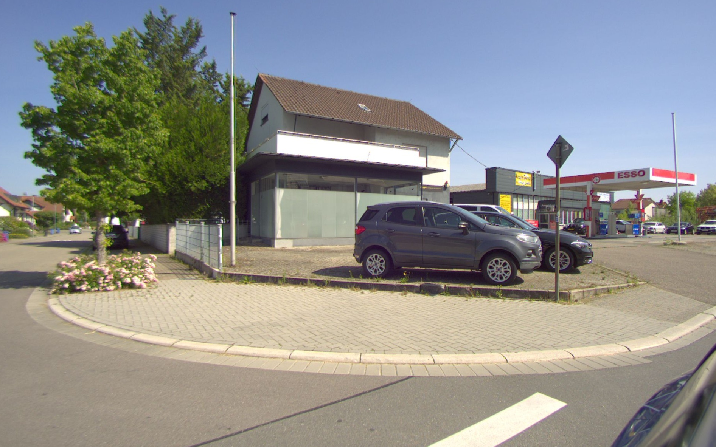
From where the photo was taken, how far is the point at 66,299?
23.9ft

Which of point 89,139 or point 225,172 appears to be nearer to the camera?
point 89,139

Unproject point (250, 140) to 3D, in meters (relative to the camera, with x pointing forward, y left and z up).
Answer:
(27.27, 7.81, 5.81)

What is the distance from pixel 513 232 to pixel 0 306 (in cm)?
963

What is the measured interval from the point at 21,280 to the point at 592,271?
14862 millimetres

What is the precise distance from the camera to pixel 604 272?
30.5 feet

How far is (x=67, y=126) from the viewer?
829cm

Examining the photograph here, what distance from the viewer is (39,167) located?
8604 mm

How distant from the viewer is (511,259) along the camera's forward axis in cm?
718

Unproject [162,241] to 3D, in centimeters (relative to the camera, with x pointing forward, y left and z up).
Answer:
(1986, 1041, -92)

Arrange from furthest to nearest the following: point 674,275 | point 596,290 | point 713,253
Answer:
point 713,253 > point 674,275 > point 596,290

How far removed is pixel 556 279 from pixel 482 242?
191 centimetres

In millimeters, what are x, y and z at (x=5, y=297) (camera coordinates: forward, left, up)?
(7648, 7228, -1463)

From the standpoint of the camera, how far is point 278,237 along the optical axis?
15313 mm

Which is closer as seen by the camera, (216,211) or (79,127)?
(79,127)

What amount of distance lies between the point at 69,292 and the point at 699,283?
44.6 feet

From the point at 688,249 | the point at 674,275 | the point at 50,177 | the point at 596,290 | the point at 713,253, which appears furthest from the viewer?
the point at 688,249

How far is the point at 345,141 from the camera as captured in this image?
16.9 metres

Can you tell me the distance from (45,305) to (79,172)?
2787mm

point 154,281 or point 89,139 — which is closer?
point 89,139

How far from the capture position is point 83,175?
26.7 ft

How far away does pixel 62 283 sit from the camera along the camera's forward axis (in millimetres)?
7822

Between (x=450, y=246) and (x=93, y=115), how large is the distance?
345 inches
